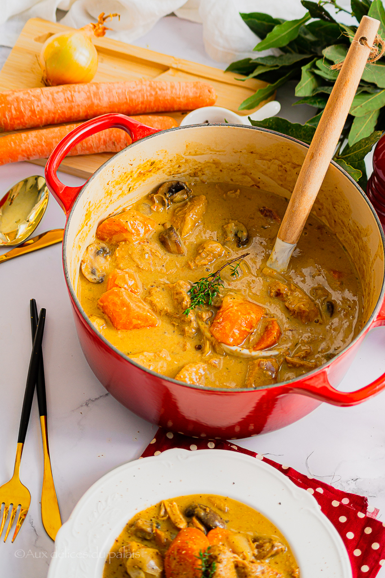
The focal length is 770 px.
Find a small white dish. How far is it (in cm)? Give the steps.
Pixel: (228, 114)
Endpoints: (182, 120), (280, 109)
Span in the image = √((280 − 182)² + (120 − 109)²) = 99 px
Real span ≈ 9.1 cm
Depth = focal length × real span ÷ span in the image = 770 × 9.1 ÷ 99 = 70.8 cm
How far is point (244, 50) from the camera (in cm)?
79.7
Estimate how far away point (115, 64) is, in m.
0.801
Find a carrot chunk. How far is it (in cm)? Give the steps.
Pixel: (125, 227)
Endpoints: (96, 232), (154, 222)
Span in the image = √((154 − 96)² + (232 − 222)²) = 59 px
Real span ≈ 4.8 cm
Depth = focal length × real span ÷ span in the image = 770 × 4.8 ÷ 59 = 62.6 cm
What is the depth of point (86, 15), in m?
0.828
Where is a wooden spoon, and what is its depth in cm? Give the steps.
Pixel: (322, 144)
Endpoints: (275, 269), (373, 18)
Span in the image = √((373 − 275)² + (269 − 18)²) = 269 px
Real span ≈ 19.3 cm
Depth = focal length × real span ÷ span in the image = 770 × 19.3 ÷ 269 = 55.2 cm
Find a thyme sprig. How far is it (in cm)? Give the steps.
Pixel: (211, 285)
Endpoints: (183, 311), (249, 253)
Span in the image = √((249 − 183)² + (311 − 253)²) = 88 px
Real span ≈ 6.7 cm
Depth = focal length × real span ÷ span in the image = 770 × 6.7 ÷ 88 = 58.6 cm
